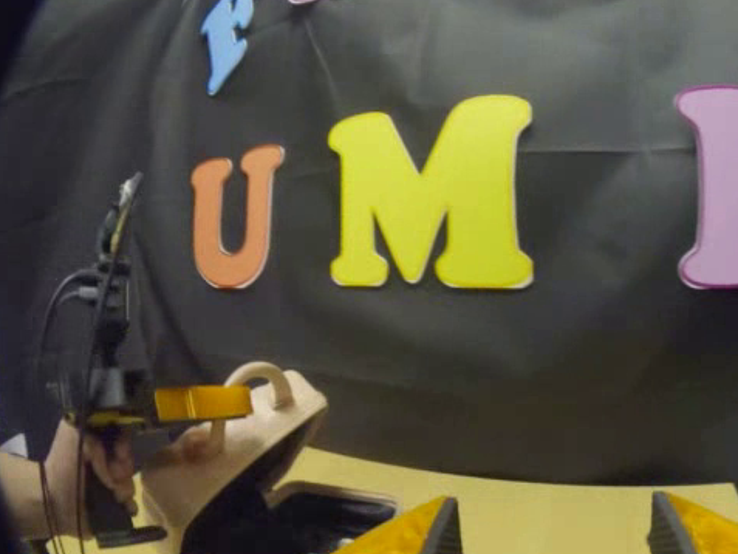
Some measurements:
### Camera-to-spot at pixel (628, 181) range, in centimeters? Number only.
64.1

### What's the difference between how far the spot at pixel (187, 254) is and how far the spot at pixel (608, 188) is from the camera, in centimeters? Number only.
45.1

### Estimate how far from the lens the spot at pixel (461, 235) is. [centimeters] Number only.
77.3

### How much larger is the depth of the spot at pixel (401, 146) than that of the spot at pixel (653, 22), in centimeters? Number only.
21.6

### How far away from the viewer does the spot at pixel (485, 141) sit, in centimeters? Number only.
74.2

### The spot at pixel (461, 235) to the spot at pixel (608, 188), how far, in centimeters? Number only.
23.7

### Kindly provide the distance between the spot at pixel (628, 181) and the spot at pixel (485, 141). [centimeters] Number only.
22.8

